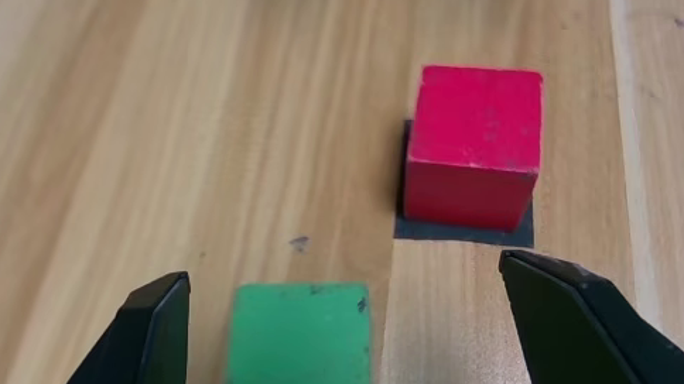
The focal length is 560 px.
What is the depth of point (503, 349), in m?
0.185
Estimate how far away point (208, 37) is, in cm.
25.6
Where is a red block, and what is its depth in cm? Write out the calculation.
Position in the image: (471, 171)
Edge pixels: (466, 225), (482, 69)
Size in the image = sqrt((482 - 466)^2 + (225 - 69)^2) = 157 px
True size: about 5.2 cm
Depth = focal length * true size / size in the image = 560 * 5.2 / 157 = 18.5 cm
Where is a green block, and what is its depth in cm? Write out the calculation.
Position in the image: (298, 350)
Edge pixels: (229, 359), (369, 359)
Size in the image = 369 - 229 = 140 px
True size: about 3.8 cm
Depth = focal length * true size / size in the image = 560 * 3.8 / 140 = 15.2 cm
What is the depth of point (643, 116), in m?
0.208
